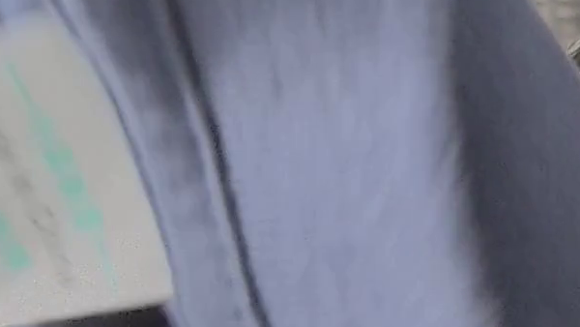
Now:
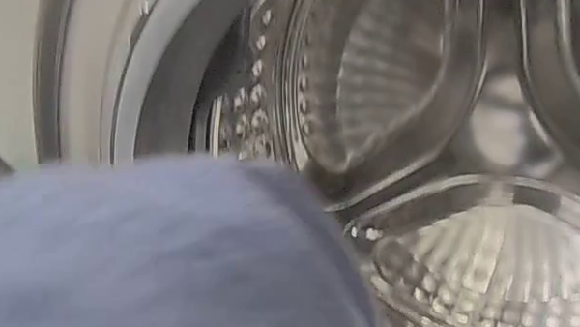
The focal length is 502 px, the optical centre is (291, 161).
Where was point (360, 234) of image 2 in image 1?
hidden
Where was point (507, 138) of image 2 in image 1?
out of view
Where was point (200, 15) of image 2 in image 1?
out of view
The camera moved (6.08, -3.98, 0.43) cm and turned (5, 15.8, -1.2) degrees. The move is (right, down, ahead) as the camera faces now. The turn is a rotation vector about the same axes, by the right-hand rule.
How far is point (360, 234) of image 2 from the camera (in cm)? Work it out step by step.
Same point in image 1: hidden, so can't triangulate
Depth by eye: about 55.5 cm
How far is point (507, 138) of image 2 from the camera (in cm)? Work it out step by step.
Same point in image 1: out of view, so can't triangulate
Depth by eye: about 42.4 cm
